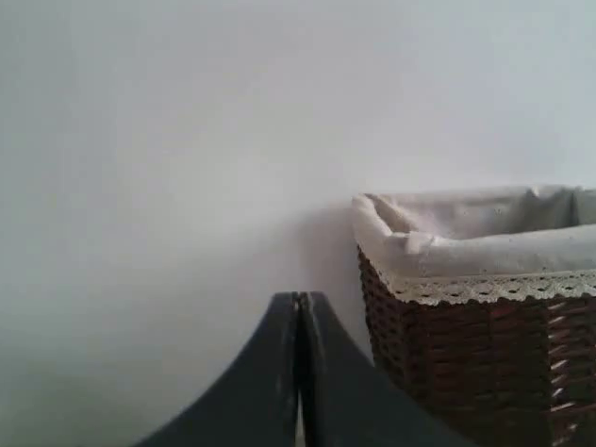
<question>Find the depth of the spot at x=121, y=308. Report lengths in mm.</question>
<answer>660 mm</answer>
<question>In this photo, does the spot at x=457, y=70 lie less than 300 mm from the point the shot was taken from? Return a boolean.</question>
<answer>False</answer>
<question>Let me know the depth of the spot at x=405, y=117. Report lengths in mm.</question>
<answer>589 mm</answer>
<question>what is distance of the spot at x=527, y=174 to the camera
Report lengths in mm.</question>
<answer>609 mm</answer>
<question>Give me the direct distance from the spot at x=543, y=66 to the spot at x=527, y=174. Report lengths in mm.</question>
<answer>136 mm</answer>
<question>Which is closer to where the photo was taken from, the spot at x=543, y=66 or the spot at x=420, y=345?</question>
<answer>The spot at x=420, y=345</answer>
